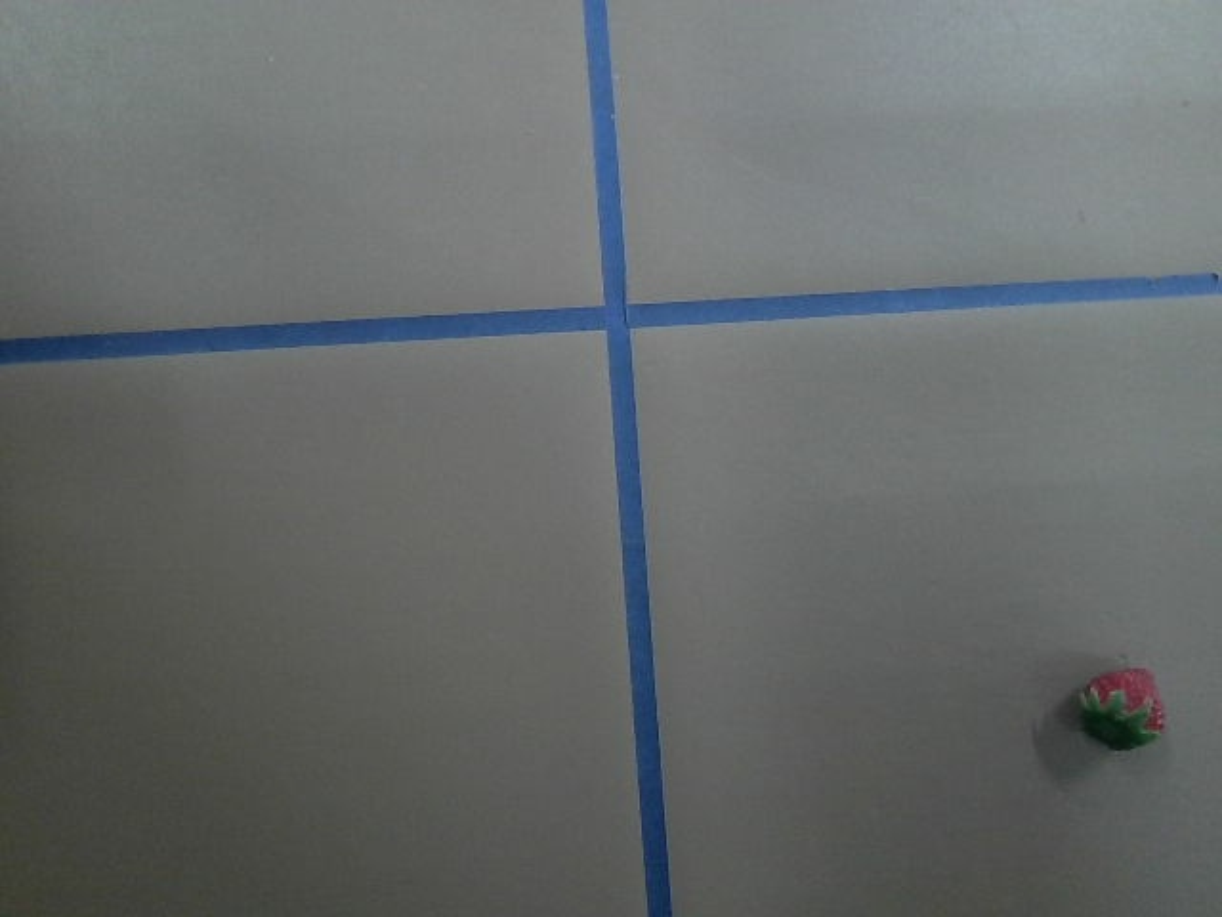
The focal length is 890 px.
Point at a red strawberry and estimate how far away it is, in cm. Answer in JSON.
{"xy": [1121, 705], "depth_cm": 34.9}
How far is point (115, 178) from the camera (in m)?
0.355
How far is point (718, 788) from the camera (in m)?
0.364
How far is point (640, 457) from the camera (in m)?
0.366
